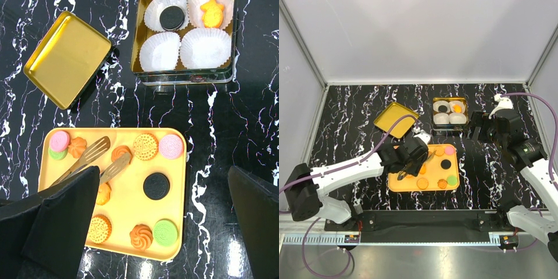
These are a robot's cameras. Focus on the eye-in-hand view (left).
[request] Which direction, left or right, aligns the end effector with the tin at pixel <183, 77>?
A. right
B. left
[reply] A
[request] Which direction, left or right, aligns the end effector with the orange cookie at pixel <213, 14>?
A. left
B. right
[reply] B
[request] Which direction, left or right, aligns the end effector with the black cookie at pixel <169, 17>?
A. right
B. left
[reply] A
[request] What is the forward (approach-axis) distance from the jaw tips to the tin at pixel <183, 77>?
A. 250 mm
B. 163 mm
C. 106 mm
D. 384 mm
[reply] A
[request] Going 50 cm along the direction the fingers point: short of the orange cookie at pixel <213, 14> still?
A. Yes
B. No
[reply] B
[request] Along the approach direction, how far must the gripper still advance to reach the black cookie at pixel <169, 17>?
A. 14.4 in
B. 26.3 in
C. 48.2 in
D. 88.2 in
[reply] A
